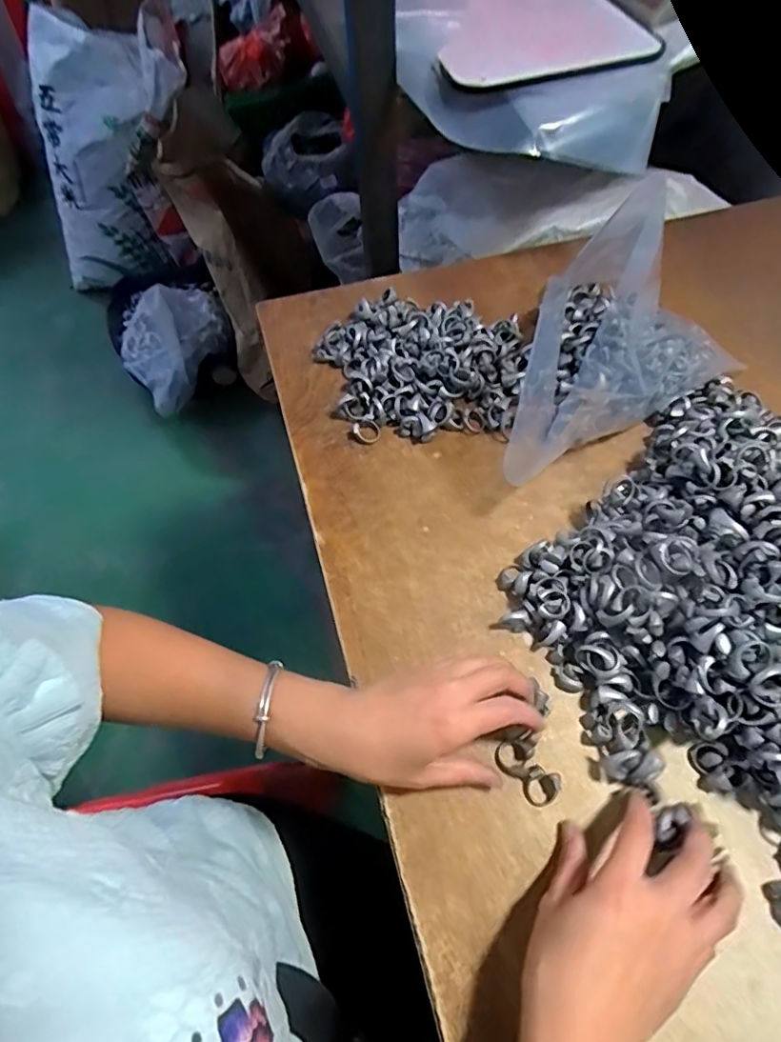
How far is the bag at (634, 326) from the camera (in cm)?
48.3
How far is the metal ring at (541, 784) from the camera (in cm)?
35.9
